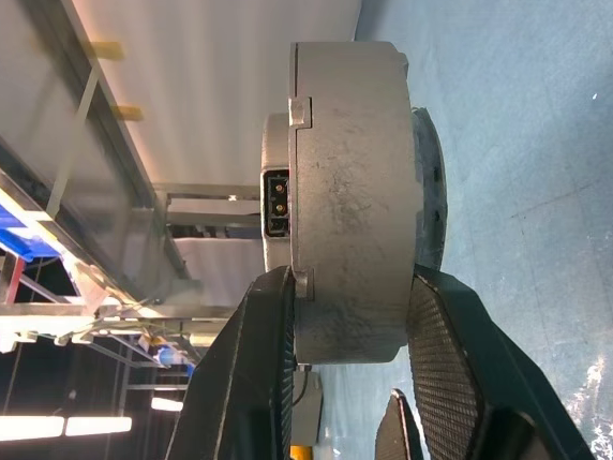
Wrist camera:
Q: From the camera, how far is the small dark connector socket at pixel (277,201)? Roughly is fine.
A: 10 cm
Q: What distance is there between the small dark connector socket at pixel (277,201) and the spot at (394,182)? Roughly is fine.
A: 3 cm
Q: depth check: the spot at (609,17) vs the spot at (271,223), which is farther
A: the spot at (609,17)
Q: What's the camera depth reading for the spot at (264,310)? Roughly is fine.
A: 8 cm
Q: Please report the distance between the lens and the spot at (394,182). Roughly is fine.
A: 9 cm
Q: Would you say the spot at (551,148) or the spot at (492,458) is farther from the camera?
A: the spot at (551,148)
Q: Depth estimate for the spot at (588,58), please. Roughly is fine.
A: 19 cm
